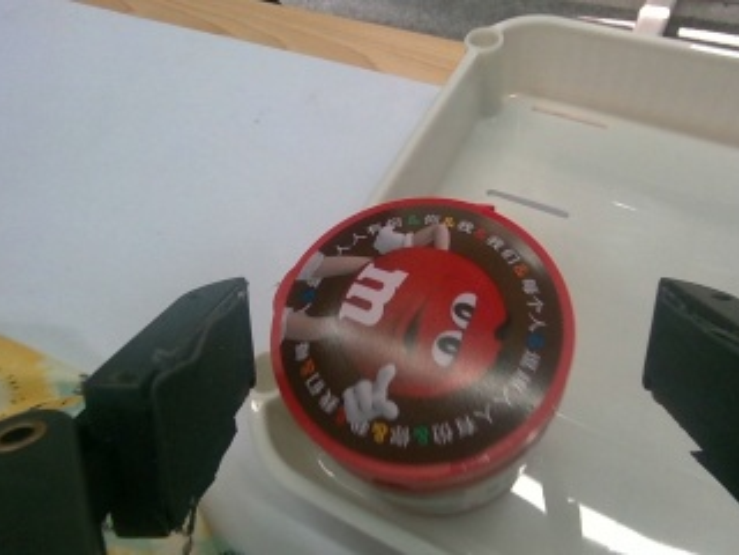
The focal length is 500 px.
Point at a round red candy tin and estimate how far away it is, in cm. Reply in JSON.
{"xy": [476, 313], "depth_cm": 11.8}
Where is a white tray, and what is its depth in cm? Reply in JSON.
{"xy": [689, 165], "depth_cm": 20.9}
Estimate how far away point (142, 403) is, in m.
0.062
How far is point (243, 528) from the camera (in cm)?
16.0
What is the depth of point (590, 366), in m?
0.173
